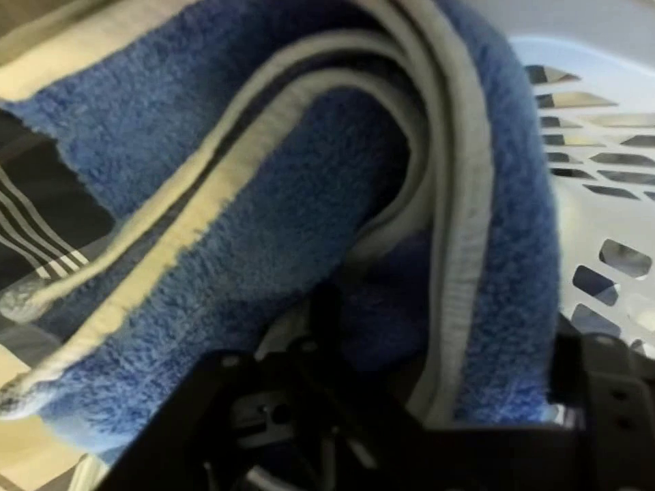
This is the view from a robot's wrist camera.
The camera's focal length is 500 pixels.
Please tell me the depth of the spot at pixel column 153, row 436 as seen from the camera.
9.1 centimeters, roughly.
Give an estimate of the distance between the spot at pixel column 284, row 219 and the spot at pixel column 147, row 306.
It comes to 4.8 centimeters.
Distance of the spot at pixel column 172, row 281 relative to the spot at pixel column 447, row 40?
It comes to 9.9 centimeters.
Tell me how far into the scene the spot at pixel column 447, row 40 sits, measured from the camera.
Roughly 11.5 centimeters from the viewpoint.
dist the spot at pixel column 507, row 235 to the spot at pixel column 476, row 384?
The distance is about 3.9 centimeters.
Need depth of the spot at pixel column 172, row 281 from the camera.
It's roughly 14.8 centimeters from the lens.
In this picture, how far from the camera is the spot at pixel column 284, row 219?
Close to 14.9 centimeters.
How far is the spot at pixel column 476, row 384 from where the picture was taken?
Roughly 12.6 centimeters.
